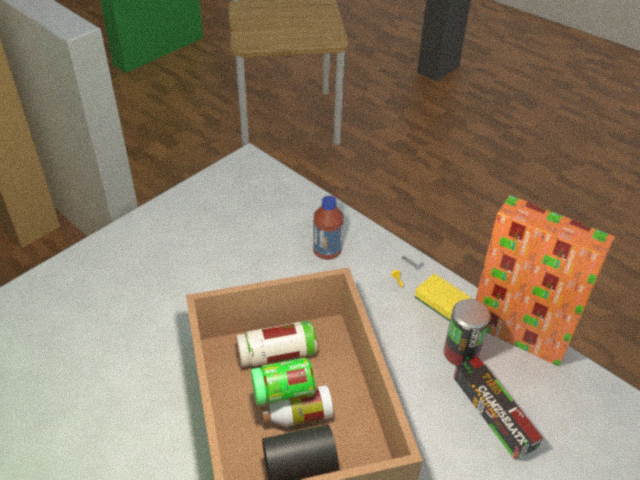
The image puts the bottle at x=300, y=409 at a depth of 4.0 feet.
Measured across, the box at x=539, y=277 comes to 0.6 feet.
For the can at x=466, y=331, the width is 0.2 feet.
